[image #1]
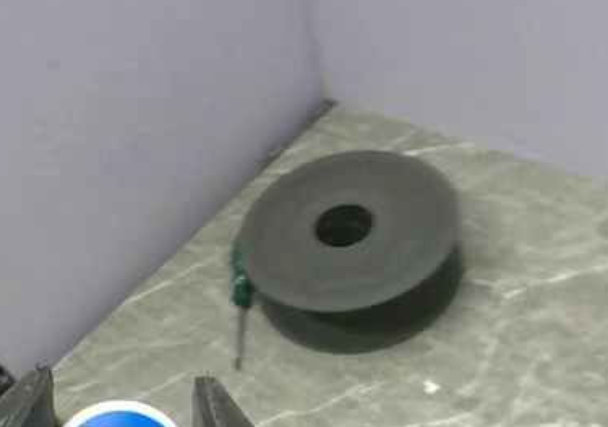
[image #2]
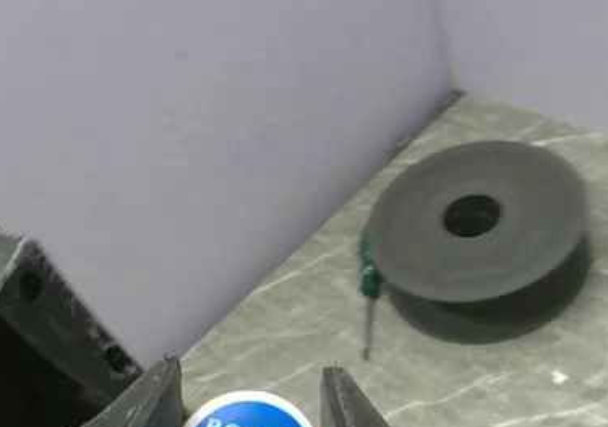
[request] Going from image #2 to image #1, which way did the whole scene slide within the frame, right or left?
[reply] left
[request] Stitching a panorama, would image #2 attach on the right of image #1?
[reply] no
